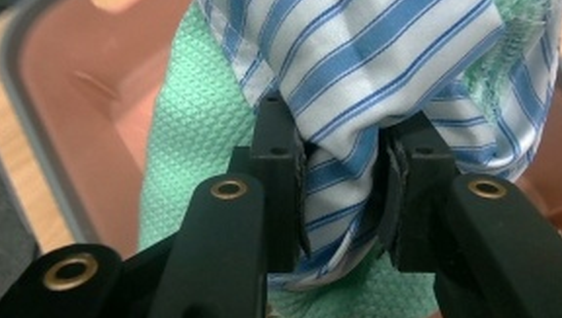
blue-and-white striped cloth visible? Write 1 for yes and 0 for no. 1
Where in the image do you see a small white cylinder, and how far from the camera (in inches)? I'd need a view that shows the small white cylinder, and this one doesn't.
